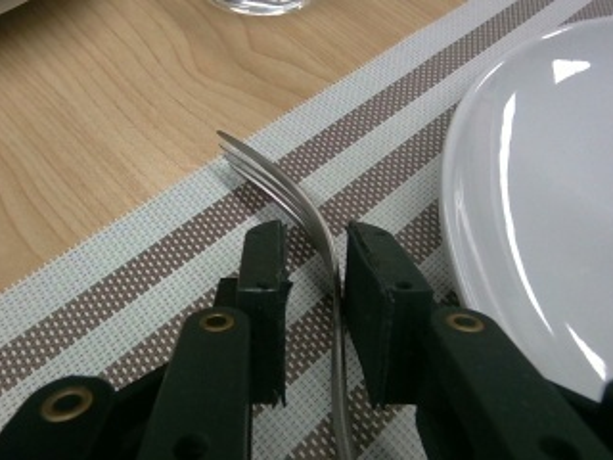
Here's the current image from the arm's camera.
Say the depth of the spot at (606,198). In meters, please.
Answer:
Approximately 0.139 m.
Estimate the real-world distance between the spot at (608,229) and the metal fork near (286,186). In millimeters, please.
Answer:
Approximately 100 mm.
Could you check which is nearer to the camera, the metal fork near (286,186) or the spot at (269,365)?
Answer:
The spot at (269,365).
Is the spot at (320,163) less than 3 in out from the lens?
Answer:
No.
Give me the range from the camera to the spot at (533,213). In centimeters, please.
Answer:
Approximately 13.2 cm.
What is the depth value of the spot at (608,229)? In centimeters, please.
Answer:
Approximately 13.3 cm.
